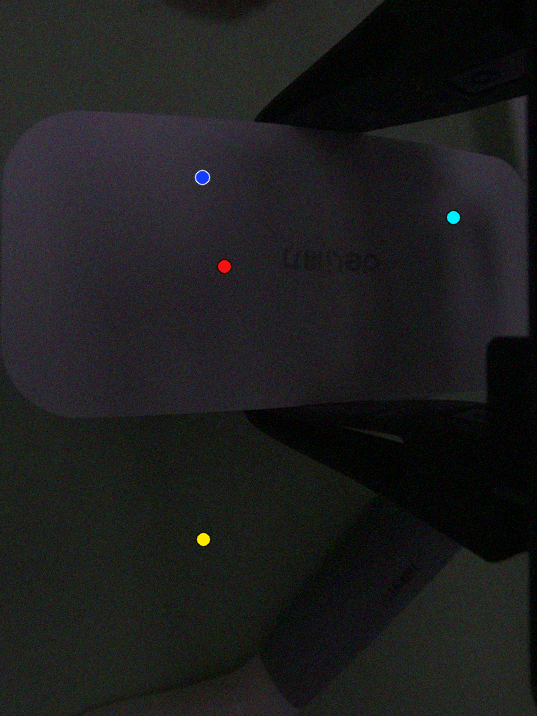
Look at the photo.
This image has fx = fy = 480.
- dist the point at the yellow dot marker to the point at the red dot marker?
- about 7.8 centimeters
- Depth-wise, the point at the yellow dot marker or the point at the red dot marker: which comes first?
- the point at the red dot marker
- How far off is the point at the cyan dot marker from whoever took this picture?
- about 12.3 centimeters
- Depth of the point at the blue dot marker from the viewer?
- about 10.6 centimeters
